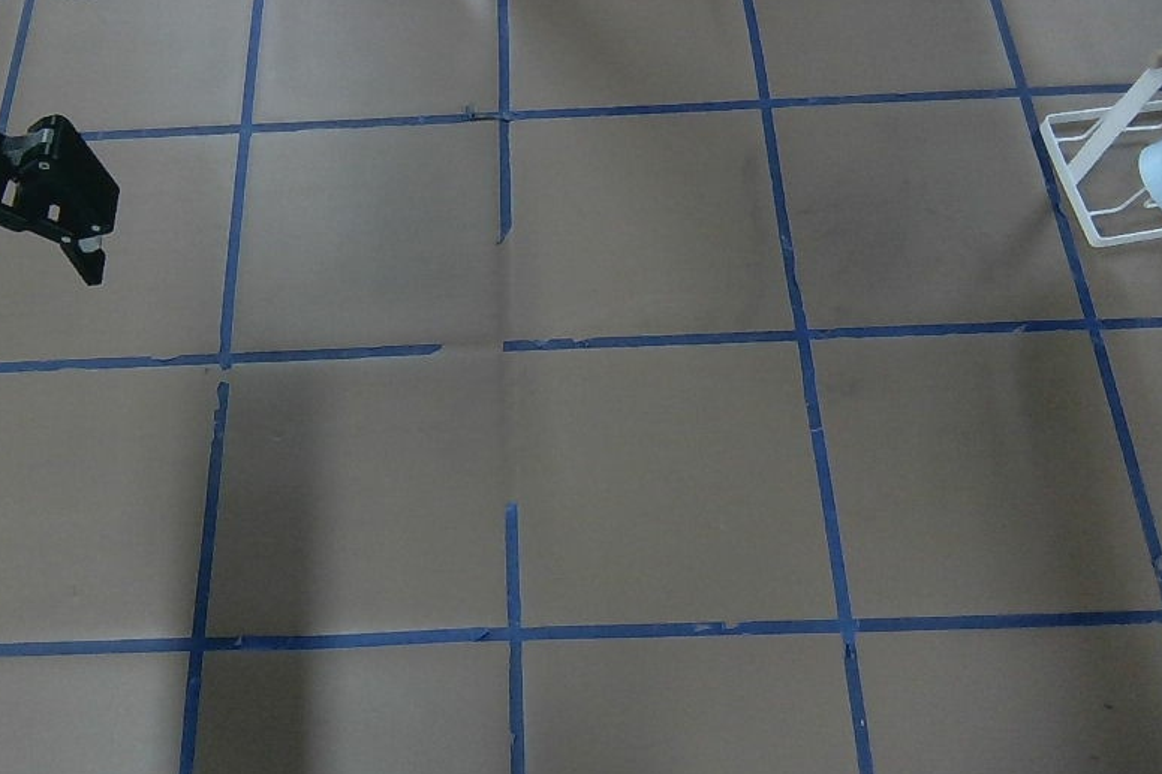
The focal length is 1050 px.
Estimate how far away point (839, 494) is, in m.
0.820
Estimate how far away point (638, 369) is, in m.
0.867
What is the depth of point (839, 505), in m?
0.812
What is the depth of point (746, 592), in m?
0.792
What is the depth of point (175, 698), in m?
0.778
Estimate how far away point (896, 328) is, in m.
0.869
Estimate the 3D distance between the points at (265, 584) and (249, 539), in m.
0.040
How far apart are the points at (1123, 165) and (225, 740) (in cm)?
88.3
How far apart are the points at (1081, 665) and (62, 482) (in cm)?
79.5
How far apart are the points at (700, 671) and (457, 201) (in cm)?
45.3
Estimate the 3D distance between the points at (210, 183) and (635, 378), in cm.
43.2
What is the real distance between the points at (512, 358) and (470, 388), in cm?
4.3
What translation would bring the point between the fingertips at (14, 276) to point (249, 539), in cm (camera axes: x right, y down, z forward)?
7.0, 18.7, 25.7
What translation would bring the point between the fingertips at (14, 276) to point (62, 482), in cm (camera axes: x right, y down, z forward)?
-9.0, 14.6, 28.8
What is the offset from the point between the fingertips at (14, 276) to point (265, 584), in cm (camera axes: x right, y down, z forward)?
8.7, 21.9, 23.9
